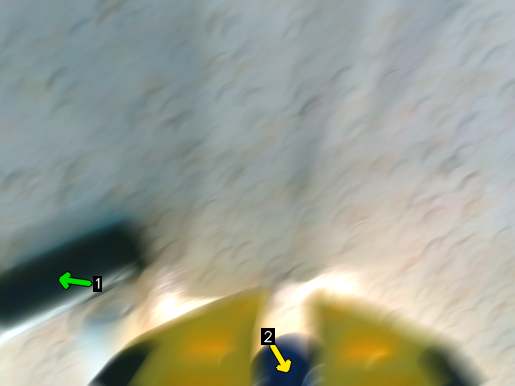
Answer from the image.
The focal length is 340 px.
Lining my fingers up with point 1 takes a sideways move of 2 in left.
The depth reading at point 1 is 3 in.
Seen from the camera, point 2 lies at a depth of 3 in.
